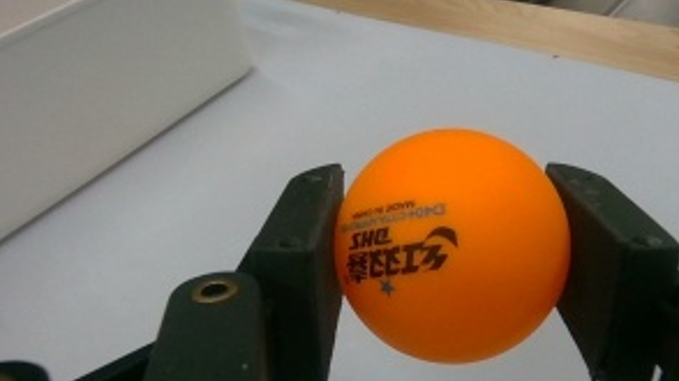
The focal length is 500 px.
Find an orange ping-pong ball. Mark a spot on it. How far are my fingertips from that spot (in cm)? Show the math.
Where the fingertips would meet: at (447, 246), depth ~ 11.2 cm
Orange ping-pong ball: at (453, 241), depth ~ 7.7 cm
Ahead = object depth - fingertip depth = 7.7 - 11.2 = -3.5 cm
Right of the fingertips ~ -0.2 cm
Down from the fingertips ~ -0.3 cm
Total distance = sqrt(ahead**2 + right**2 + down**2) = sqrt((-3.5)**2 + (-0.2)**2 + (-0.3)**2) = 3.5 cm
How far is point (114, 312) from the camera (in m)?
0.240
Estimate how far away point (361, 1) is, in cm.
49.1
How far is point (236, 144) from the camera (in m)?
0.322
